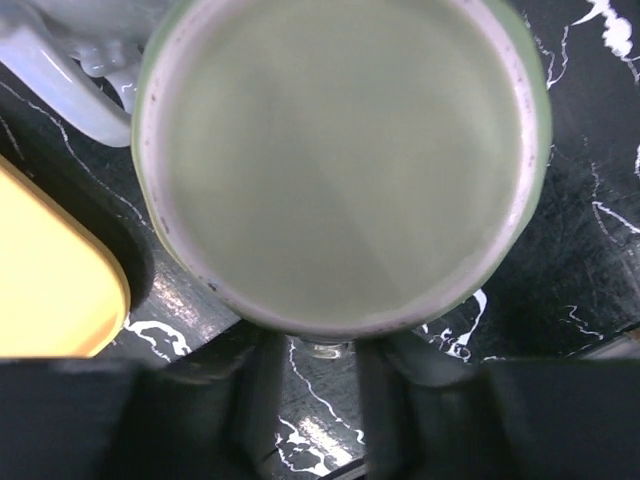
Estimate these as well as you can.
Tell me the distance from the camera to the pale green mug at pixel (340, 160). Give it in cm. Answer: Roughly 8.9 cm from the viewpoint.
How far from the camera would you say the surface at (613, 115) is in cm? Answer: 14.7 cm, roughly.
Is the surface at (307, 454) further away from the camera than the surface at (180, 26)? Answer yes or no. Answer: Yes.
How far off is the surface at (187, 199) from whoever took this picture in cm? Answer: It's roughly 9.1 cm from the lens.
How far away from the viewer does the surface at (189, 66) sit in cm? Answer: 8.4 cm or so.
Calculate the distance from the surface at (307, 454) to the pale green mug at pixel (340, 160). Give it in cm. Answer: Somewhere around 19.8 cm.
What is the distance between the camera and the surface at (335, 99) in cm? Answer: 8.6 cm, roughly.
